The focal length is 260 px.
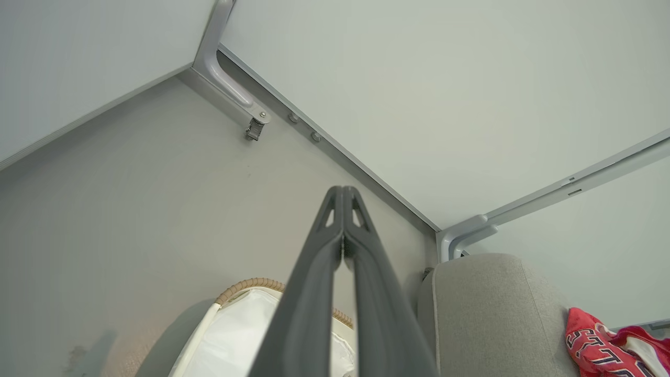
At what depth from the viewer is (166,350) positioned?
37.4 centimetres

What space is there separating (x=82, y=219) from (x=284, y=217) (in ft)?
1.214

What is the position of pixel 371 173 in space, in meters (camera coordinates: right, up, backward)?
(0.120, 0.021, -0.845)

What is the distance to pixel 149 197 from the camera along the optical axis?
0.465m

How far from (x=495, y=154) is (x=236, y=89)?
70.8cm

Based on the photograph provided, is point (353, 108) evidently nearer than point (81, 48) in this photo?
No

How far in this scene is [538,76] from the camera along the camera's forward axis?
558mm

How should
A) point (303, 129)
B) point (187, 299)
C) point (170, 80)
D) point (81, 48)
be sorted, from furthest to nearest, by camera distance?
point (303, 129)
point (170, 80)
point (187, 299)
point (81, 48)

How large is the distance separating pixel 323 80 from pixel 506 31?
0.423 metres

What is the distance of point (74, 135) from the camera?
0.432m

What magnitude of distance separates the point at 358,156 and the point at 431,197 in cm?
28.6

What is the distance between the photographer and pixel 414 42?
573 mm

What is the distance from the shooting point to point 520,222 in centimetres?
84.7

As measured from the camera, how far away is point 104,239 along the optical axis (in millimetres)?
393

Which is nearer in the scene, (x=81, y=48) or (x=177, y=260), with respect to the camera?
(x=81, y=48)

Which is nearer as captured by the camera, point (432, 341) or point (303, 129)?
point (432, 341)

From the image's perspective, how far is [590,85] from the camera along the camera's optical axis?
0.544 m

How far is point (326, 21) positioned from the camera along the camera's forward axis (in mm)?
584

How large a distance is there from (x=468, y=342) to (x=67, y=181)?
80.4 centimetres

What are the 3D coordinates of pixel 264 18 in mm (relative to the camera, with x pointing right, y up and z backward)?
(-172, 388, -608)

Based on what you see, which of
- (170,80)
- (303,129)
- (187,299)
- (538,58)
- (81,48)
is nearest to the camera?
(81,48)

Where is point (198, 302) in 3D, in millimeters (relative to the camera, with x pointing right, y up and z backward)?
(-238, -213, -432)

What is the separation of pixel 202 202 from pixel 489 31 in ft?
2.289
